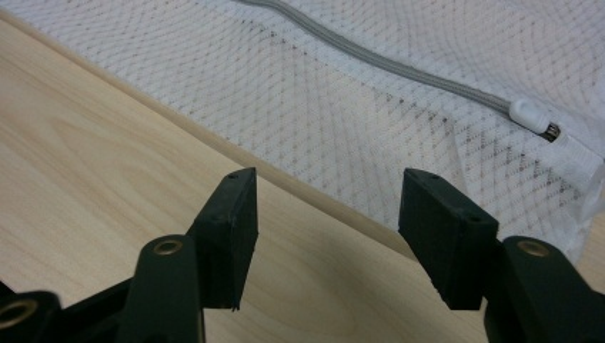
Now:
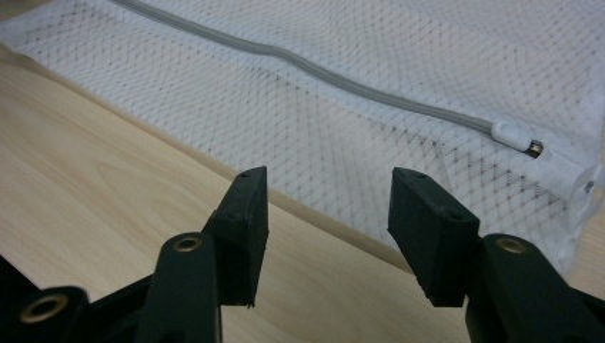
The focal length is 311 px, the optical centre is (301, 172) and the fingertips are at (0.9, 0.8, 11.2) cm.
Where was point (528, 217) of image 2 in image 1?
[539, 204]
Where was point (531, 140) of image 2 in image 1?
[549, 123]
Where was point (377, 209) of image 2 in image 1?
[380, 189]
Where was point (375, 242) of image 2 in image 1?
[377, 224]
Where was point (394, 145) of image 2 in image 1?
[400, 118]
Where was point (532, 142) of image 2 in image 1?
[550, 124]
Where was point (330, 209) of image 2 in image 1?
[329, 186]
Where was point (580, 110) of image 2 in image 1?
[595, 94]
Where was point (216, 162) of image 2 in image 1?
[199, 127]
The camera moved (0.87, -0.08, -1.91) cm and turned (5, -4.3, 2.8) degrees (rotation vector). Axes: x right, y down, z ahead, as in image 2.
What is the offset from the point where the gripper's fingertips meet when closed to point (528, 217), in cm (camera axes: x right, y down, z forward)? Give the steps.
In image 1: (539, 204)
Lens distortion: small
With the camera's turn undone = (539, 204) rotated by (-5, 4.3, -2.8) degrees = (584, 221)
Disparity in x = 584 - 528 = 56 px
Pixels from centre = 584 - 301 = 283 px
Depth = (focal length * move right - pixels from centre * move ahead) / disparity = (311 * 0.87 - 283 * (-1.91)) / 56 = (270.57 - (-540.53)) / 56 = 811.1 / 56 = 14.5 cm
Right of the camera = (x - centre x) * depth / focal length = (528 - 301) * 14.5 / 311 = 10.6 cm
Down from the camera = (y - centre y) * depth / focal length = (217 - 172) * 14.5 / 311 = 2.1 cm
From the fingertips = (right, down, depth) - fingertips = (10.6, 2.1, 14.5) - (0.9, 0.8, 11.2) = (9.7, 1.3, 3.3) cm
Would the fingertips close on that exact spot? no
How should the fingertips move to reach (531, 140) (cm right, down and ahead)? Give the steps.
In image 1: (549, 123)
Lens distortion: small
With the camera's turn undone = (549, 123) rotated by (-5, 4.3, -2.8) degrees = (584, 135)
Disparity in x = 584 - 531 = 53 px
Pixels from centre = 584 - 301 = 283 px
Depth = (focal length * move right - pixels from centre * move ahead) / disparity = (311 * 0.87 - 283 * (-1.91)) / 53 = (270.57 - (-540.53)) / 53 = 811.1 / 53 = 15.3 cm
Right of the camera ≈ 11.5 cm
Down from the camera ≈ -1.6 cm
From the fingertips = (right, down, depth) - fingertips = (11.5, -1.6, 15.3) - (0.9, 0.8, 11.2) = (10.6, -2.4, 4.1) cm
Would the fingertips close on that exact spot? no
